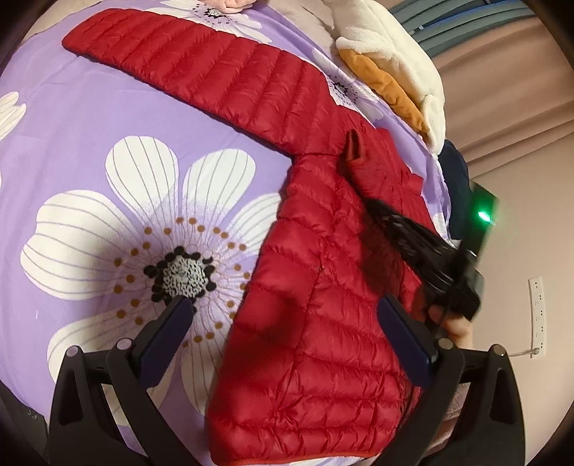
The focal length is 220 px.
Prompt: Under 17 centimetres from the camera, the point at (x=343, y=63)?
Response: Nope

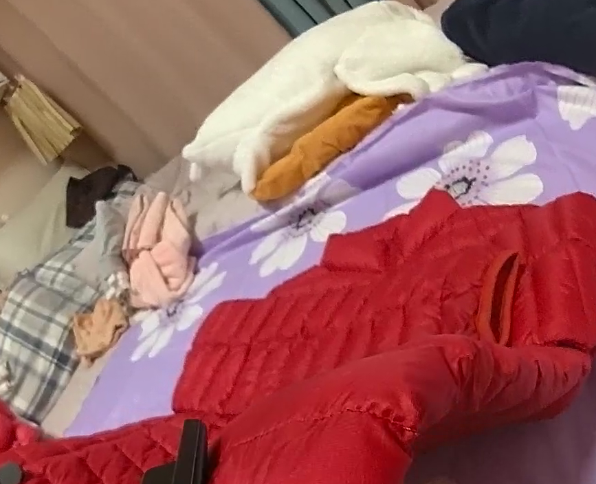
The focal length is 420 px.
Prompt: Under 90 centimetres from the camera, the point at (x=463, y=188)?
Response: Yep

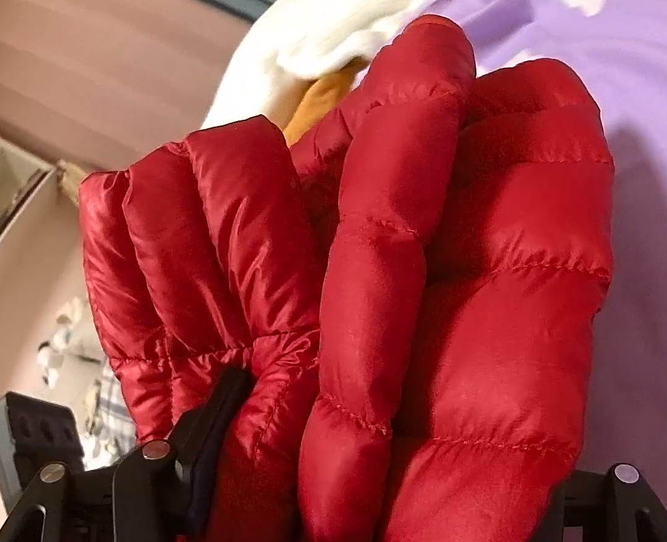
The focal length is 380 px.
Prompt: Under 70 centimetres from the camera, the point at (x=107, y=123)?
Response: Nope

